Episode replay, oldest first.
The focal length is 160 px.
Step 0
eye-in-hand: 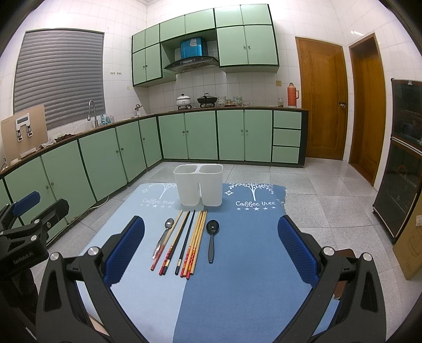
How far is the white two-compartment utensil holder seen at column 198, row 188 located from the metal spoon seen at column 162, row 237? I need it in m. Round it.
0.2
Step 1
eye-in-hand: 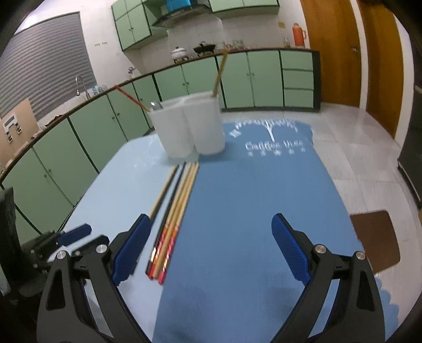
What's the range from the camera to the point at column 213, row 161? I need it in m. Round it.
0.3
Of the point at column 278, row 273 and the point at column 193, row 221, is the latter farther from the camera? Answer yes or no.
yes
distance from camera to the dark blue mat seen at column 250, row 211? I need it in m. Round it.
0.2
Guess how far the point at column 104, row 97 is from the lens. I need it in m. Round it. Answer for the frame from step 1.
1.2
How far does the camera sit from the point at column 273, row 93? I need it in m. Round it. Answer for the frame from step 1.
1.6
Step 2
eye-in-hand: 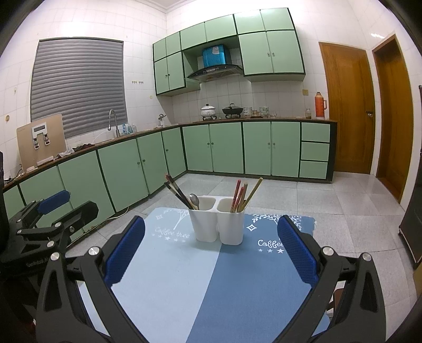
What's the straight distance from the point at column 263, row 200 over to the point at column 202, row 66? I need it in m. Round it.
2.3
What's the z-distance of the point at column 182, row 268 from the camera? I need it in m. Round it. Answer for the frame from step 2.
0.4
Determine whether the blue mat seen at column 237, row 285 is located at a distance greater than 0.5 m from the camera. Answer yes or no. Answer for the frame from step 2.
no
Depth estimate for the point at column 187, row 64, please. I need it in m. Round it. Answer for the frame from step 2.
2.1
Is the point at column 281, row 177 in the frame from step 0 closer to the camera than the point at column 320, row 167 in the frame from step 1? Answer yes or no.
no
